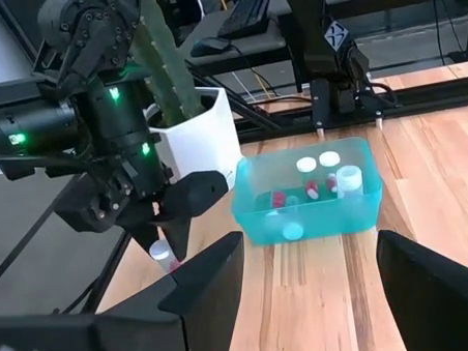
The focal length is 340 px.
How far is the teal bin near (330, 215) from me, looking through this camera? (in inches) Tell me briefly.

The camera is 15.8 inches from the teal bin near (330, 215).

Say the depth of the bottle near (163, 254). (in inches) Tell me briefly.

About 15.1 inches.

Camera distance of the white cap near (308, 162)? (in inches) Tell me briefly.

Its depth is about 18.2 inches.

